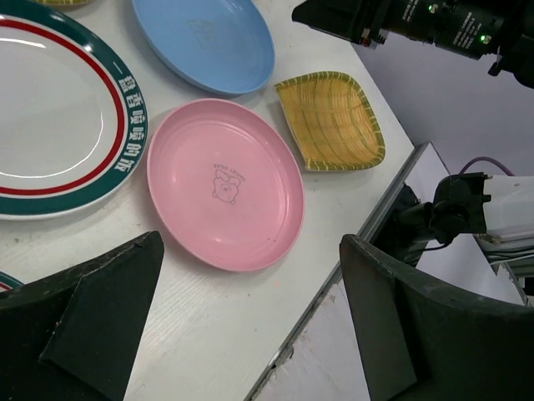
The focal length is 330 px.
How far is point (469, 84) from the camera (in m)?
0.64
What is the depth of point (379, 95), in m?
0.68
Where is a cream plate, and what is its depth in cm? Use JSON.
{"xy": [73, 112], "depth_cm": 29.9}
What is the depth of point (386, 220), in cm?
55.0
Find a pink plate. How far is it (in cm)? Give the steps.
Pixel: (225, 181)
Opposite edges: (163, 123), (288, 248)
Span in the image = sqrt((288 - 163)**2 + (248 - 123)**2) = 177 px
Physical span ~ 19.5 cm
Distance from the camera = focal length * physical span / span in the image = 330 * 19.5 / 177 = 36.4 cm
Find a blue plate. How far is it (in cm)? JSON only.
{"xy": [214, 42], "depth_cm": 43.4}
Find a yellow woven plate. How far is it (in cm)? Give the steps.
Pixel: (330, 119)
Opposite edges: (313, 73), (351, 170)
Span in the image = sqrt((351 - 313)**2 + (170 - 73)**2) = 104 px
Physical span ~ 15.9 cm
Distance from the camera = focal length * physical span / span in the image = 330 * 15.9 / 104 = 50.5 cm
